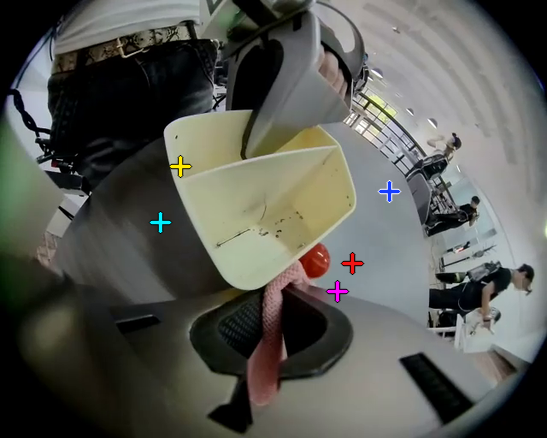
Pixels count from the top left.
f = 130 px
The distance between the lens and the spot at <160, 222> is 13 cm.
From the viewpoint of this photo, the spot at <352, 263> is 18 cm away.
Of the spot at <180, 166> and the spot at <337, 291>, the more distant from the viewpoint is the spot at <337, 291>.
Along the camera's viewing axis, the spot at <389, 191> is 34 cm out.
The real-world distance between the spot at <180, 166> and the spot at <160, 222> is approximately 8 cm.
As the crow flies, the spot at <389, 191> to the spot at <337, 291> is 40 cm.
